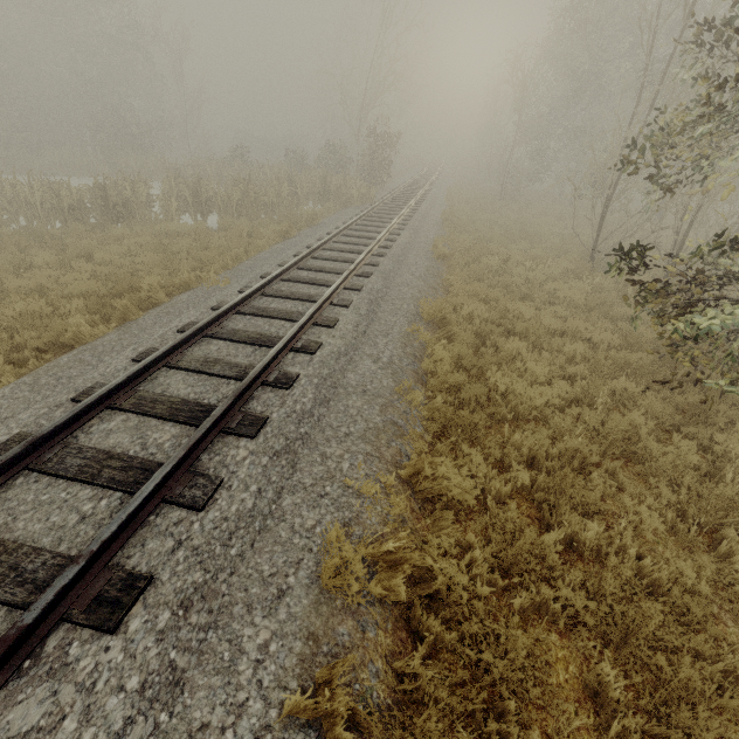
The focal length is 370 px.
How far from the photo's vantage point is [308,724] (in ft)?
8.10

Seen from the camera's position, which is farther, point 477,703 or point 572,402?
point 572,402

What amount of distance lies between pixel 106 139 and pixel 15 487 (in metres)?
34.5

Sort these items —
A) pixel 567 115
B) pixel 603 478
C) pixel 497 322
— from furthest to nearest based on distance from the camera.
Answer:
pixel 567 115 > pixel 497 322 > pixel 603 478

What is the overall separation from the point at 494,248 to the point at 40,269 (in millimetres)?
14062

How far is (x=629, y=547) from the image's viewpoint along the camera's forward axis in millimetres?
3823

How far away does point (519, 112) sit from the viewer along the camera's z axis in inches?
922

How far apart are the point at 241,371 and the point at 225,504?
2.32m

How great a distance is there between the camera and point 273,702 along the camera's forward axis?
251 cm

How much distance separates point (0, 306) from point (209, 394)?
595 cm

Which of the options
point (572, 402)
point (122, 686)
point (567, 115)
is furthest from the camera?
point (567, 115)

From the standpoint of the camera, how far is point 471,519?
4.40 m

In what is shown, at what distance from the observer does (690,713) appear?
2675 mm

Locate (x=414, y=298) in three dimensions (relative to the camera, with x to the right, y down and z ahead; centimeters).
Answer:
(108, -171, 898)

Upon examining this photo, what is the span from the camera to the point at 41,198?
1412 cm

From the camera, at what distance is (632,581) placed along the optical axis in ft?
12.0

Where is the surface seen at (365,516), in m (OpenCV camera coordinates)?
(-0.04, 1.50, 3.83)

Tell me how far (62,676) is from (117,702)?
419 mm

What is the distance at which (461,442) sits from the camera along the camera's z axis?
211 inches

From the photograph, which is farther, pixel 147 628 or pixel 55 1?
pixel 55 1

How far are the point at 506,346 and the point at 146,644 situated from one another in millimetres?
6408

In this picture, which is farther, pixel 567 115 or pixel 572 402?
pixel 567 115
